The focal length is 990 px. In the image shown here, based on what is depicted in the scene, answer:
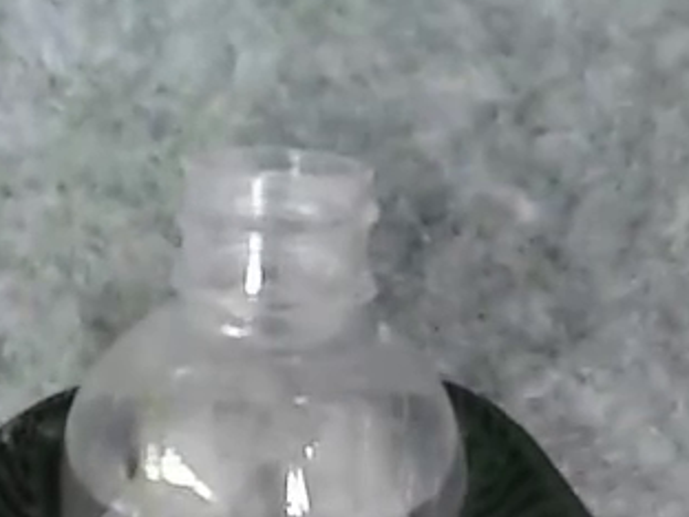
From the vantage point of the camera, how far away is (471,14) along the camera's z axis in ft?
0.364

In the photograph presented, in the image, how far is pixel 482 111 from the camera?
11.4 cm

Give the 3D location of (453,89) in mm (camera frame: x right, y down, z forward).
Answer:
(12, -19, 113)

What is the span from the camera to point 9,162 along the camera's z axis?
11.3cm

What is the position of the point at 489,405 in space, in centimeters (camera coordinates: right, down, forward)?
(1.8, 1.8, 12.2)

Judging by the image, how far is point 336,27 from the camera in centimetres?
11.0

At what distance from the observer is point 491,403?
0.404ft

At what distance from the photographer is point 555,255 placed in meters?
0.120

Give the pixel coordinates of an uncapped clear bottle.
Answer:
[261,272]

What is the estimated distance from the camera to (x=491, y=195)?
0.386 ft

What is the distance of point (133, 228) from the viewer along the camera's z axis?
0.379ft

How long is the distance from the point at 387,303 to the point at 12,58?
0.166 ft

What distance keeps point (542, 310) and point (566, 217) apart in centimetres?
1.2

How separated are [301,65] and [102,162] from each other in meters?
0.025
